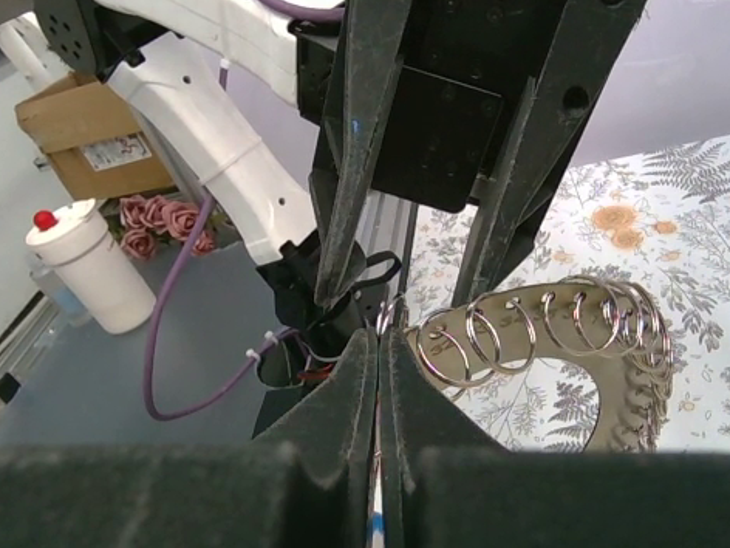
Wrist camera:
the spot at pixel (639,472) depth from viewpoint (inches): 1.3
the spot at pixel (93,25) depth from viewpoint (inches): 17.1
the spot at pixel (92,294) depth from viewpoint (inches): 29.6
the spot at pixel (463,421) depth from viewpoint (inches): 3.5
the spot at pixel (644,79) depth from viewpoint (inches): 28.1
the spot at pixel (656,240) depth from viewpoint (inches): 23.1
